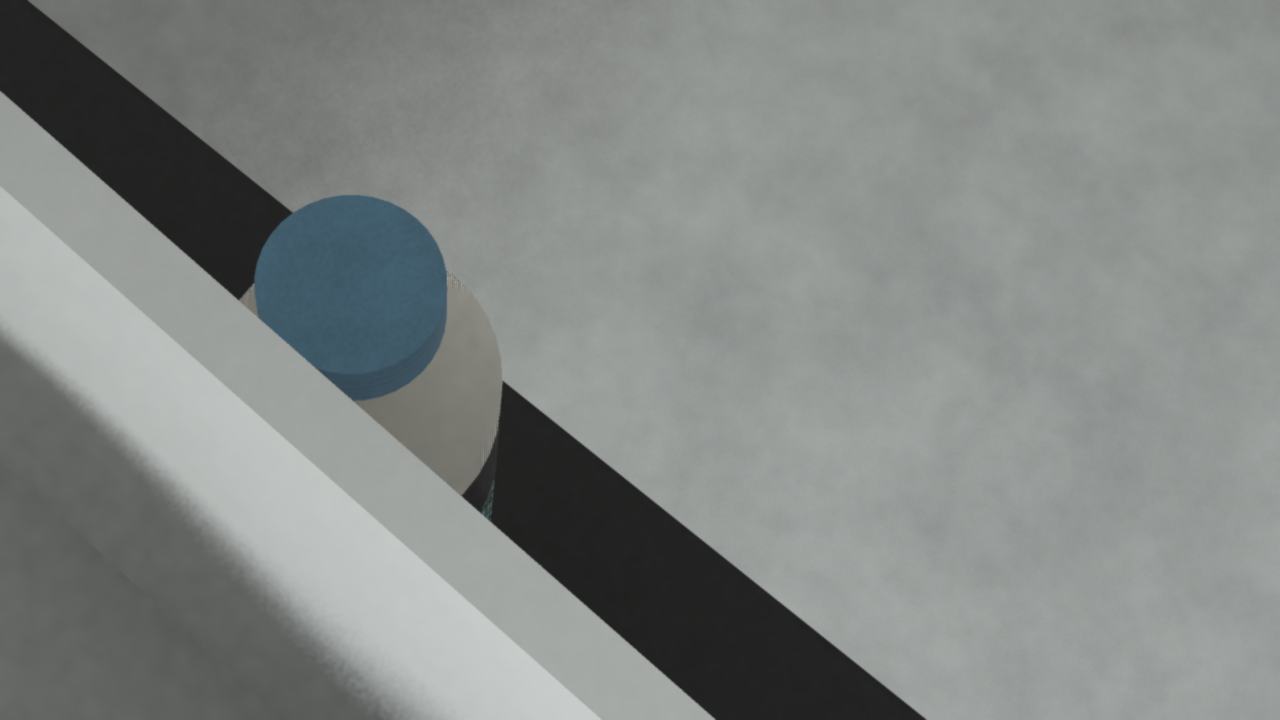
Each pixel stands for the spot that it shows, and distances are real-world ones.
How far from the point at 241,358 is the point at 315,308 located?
8.4 centimetres

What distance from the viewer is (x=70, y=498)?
51.0cm

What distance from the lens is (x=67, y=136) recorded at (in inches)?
22.58

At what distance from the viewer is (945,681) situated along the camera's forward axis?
1315mm

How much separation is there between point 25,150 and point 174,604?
0.649 ft

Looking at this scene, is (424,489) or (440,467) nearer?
(424,489)

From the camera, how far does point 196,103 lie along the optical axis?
1.39m

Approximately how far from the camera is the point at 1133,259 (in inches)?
55.10

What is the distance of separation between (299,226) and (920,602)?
94.3 cm

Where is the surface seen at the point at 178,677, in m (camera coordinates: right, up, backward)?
(-0.093, -0.064, -0.533)

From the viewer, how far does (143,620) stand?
1.759ft

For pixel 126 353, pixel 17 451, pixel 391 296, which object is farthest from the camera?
pixel 17 451

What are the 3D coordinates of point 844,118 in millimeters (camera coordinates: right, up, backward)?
(109, 129, -1414)

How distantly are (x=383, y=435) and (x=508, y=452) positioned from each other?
0.23 m

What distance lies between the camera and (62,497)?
1.698 ft

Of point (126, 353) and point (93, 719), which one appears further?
point (93, 719)

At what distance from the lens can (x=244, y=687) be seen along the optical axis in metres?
0.53

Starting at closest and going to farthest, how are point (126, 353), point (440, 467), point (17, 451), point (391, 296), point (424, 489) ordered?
point (424, 489)
point (126, 353)
point (391, 296)
point (440, 467)
point (17, 451)

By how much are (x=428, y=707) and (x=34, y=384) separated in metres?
0.09

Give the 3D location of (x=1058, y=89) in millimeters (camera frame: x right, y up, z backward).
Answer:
(226, 146, -1430)

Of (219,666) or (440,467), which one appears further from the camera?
(219,666)

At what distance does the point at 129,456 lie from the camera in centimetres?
42.1

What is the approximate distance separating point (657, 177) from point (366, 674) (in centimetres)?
99.1
